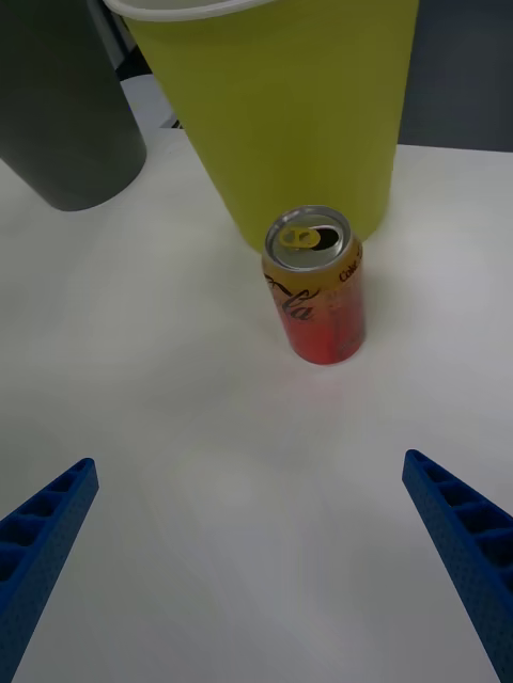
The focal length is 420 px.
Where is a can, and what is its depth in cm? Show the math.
Pixel: (315, 287)
Endpoints: (269, 286), (362, 284)
Size in pixels = √((362 - 269)² + (286 - 284)²) = 93 px
Actual size ≈ 5.9 cm
Depth = focal length · actual size / size in pixels = 420 · 5.9 / 93 = 26.6 cm
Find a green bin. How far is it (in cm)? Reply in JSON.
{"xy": [288, 108], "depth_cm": 25.7}
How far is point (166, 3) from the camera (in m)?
0.316
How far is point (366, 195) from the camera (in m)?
0.347
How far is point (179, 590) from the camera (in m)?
0.274
